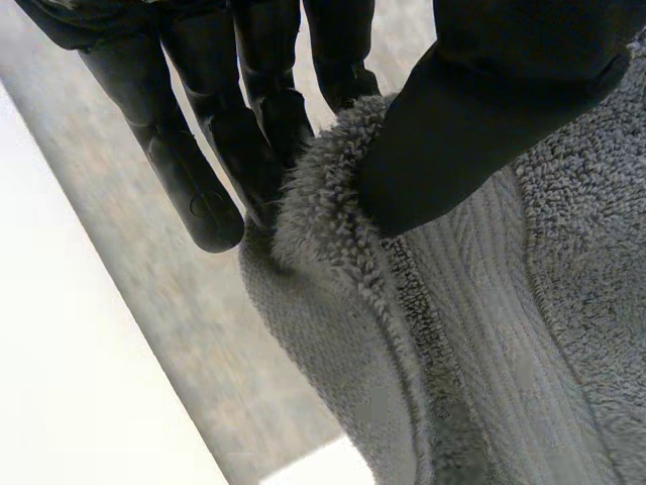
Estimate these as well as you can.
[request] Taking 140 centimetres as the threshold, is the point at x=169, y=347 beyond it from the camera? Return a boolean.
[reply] false
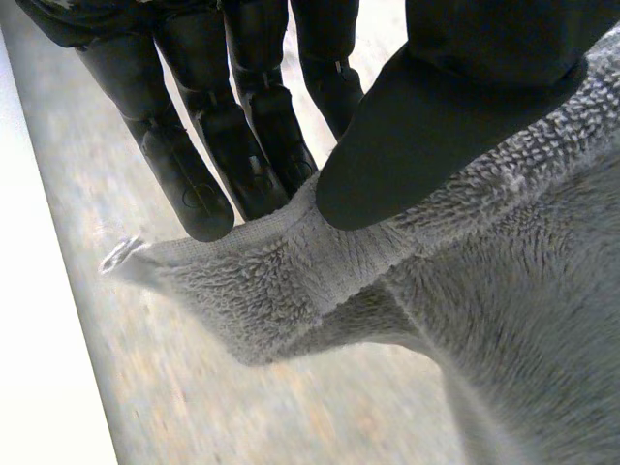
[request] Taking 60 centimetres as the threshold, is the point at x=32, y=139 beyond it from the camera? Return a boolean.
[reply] true
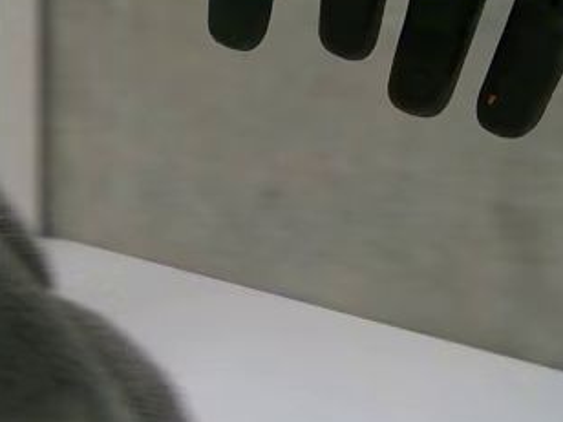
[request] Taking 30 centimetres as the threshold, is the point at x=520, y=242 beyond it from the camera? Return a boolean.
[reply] true
